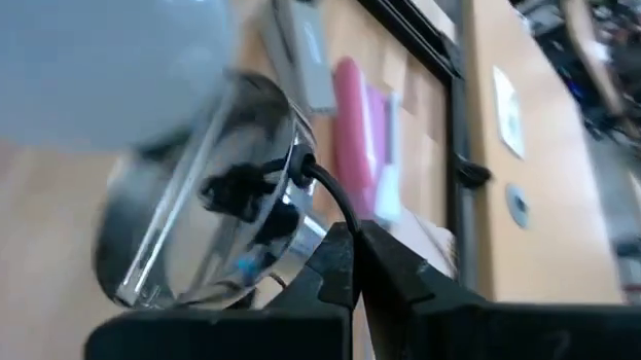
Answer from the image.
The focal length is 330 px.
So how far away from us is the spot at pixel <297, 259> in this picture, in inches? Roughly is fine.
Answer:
around 11 inches
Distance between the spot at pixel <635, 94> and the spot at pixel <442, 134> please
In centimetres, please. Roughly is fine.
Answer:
around 305 centimetres
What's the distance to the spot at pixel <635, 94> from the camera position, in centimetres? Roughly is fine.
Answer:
around 252 centimetres
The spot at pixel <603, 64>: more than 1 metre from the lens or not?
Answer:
yes
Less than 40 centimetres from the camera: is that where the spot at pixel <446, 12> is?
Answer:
no
